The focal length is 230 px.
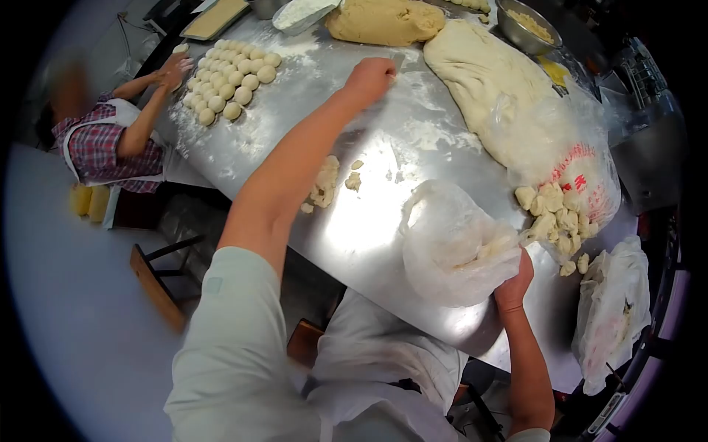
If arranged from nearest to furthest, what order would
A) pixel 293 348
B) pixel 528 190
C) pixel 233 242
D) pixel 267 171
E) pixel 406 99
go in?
1. pixel 233 242
2. pixel 267 171
3. pixel 528 190
4. pixel 406 99
5. pixel 293 348

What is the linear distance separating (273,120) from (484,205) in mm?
480

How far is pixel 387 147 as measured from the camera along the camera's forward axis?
0.421m

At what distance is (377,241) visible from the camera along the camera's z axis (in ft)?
1.344

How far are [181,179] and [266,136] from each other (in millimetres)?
534

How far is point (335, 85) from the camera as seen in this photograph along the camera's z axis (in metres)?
0.448

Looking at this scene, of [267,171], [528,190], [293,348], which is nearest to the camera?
[267,171]

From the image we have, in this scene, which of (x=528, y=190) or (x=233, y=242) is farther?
(x=528, y=190)

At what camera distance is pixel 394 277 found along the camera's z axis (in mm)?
402

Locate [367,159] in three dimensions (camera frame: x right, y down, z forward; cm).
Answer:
(3.4, -10.6, 42.4)

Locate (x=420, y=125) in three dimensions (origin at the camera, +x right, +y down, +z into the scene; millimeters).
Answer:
(143, -181, 418)

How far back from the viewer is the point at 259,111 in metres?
0.464

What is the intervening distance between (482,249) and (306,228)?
323 millimetres

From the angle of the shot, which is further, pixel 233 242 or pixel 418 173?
pixel 418 173

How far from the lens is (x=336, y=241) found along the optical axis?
16.52 inches

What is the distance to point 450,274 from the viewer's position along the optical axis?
0.920 ft

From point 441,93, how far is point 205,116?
568 millimetres

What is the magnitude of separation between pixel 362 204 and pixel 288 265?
105.9cm

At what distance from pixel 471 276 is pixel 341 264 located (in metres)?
0.231

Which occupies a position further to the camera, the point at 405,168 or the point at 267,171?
the point at 405,168

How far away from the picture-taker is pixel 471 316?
37.3 cm

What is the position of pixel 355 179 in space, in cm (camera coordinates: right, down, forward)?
(0.9, -6.5, 40.9)

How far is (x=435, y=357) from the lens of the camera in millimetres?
438
